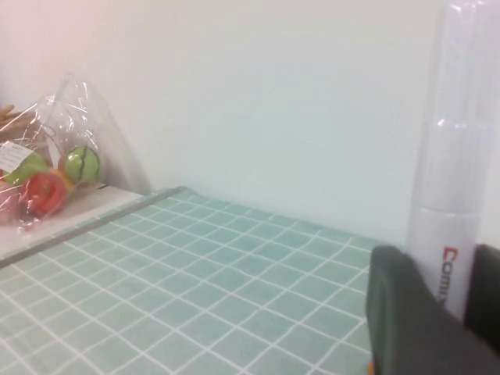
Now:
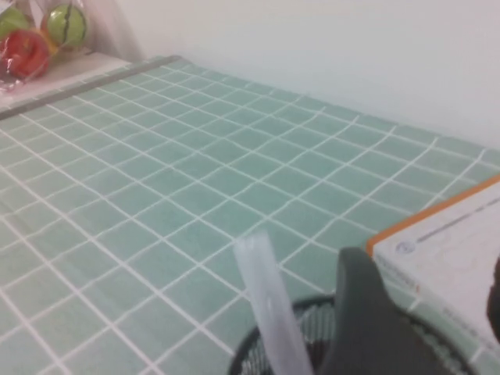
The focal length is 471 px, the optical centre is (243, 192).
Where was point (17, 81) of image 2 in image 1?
[36, 219]
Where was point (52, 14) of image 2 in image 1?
[69, 157]
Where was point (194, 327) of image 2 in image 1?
out of view
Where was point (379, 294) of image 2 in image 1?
on the gripper
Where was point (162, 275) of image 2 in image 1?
out of view
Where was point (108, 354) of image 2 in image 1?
out of view
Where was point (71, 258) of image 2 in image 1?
out of view
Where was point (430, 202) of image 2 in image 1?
hidden
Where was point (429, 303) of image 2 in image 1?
out of view
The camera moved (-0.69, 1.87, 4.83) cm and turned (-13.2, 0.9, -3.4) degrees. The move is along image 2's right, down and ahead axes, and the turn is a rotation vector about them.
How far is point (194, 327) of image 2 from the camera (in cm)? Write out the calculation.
Same point in image 1: out of view, so can't triangulate
Estimated depth: about 34.7 cm
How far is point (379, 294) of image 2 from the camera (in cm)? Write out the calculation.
Same point in image 1: it moves with the camera, so can't triangulate
Estimated depth: about 8.6 cm
